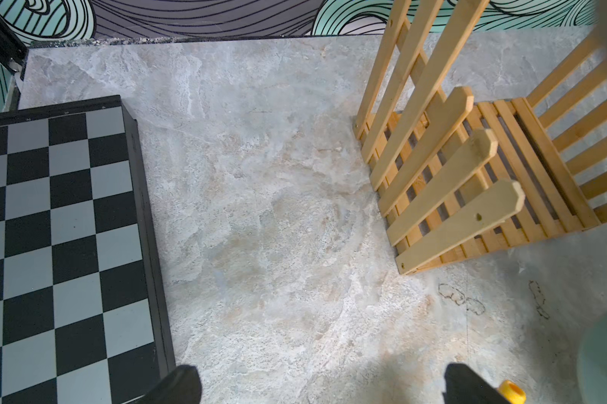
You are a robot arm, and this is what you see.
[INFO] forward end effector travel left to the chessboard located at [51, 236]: 15 centimetres
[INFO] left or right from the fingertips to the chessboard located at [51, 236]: left
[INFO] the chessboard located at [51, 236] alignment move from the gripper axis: left by 25 centimetres, then down by 2 centimetres
